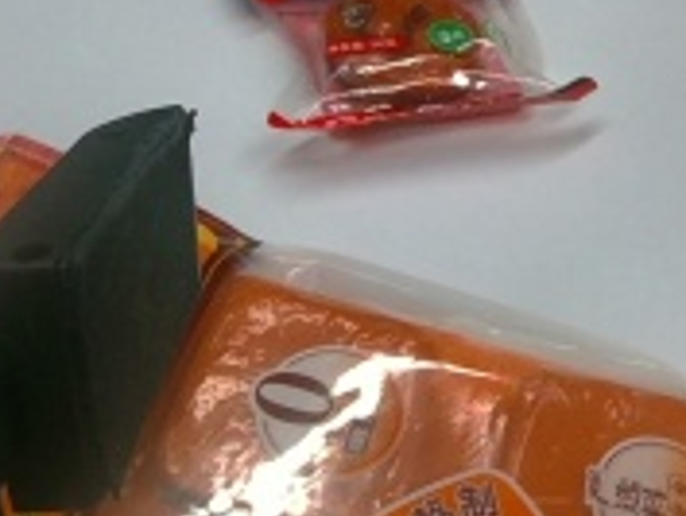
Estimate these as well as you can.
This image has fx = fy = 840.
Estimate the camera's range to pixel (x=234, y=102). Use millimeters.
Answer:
It's 303 mm away.
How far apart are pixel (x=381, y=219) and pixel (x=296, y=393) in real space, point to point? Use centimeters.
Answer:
They're about 8.3 cm apart.
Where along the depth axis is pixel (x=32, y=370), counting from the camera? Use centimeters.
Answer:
7.7 cm from the camera.
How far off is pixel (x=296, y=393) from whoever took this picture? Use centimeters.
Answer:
It's about 20.4 cm away.
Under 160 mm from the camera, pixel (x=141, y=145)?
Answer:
Yes.
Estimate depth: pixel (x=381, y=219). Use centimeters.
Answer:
It's 27.1 cm away.
